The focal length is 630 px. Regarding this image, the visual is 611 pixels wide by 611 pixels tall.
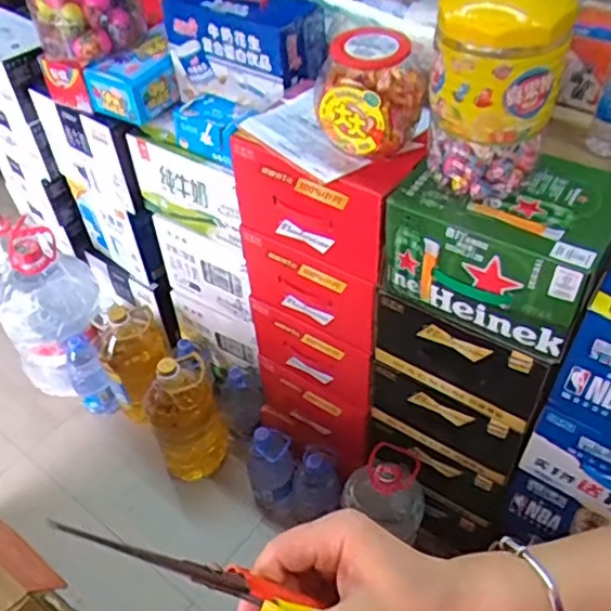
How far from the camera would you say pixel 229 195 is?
1.189m

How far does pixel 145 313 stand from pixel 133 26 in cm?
67.7

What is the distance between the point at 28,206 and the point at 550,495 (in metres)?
1.531

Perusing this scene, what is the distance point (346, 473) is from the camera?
138.5 centimetres

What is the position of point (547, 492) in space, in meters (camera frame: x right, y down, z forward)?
(0.409, 0.316, 1.066)

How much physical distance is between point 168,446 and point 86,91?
80.5 centimetres

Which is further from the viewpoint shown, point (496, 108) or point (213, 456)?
point (213, 456)

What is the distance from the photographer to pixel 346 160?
36.44 inches

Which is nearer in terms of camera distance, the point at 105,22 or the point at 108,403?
the point at 105,22

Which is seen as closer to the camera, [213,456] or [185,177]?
[185,177]

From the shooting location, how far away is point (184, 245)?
4.572ft

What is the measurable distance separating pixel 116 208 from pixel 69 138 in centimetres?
18.2

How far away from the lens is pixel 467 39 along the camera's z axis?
713 mm

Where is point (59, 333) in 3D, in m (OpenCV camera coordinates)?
(-0.616, 0.069, 1.578)

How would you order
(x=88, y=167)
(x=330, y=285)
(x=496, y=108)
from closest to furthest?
(x=496, y=108) < (x=330, y=285) < (x=88, y=167)

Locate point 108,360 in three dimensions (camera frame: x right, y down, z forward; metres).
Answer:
(-0.476, 0.132, 1.527)

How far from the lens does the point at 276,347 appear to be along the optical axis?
128.2 cm

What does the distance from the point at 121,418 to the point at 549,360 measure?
3.904ft

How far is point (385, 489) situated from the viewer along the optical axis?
1.178 m

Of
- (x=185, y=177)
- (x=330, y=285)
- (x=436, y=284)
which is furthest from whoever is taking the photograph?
(x=185, y=177)

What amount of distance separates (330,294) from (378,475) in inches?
14.07

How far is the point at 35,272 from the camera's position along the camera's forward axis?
158.1 cm

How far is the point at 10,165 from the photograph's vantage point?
1713 mm
